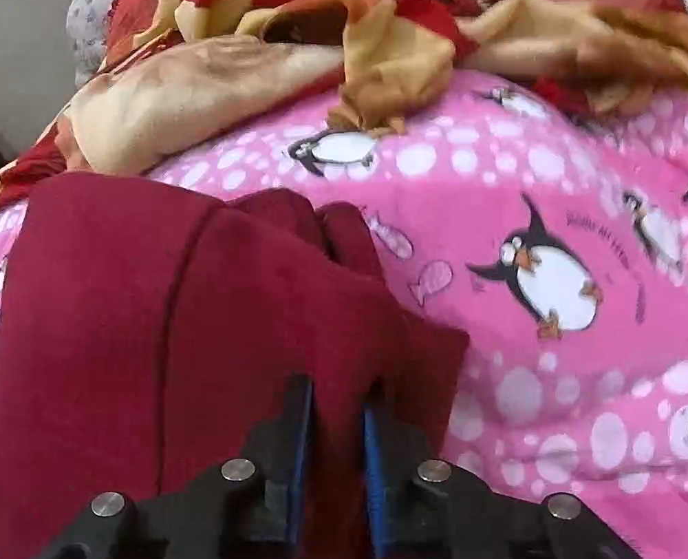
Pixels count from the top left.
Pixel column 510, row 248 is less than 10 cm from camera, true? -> Nope.
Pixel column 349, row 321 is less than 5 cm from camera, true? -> Nope.
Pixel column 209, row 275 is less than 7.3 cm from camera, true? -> Nope.
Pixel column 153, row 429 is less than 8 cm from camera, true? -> Nope.
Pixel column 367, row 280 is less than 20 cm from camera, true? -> Yep.
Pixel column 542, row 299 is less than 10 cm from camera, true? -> Nope.
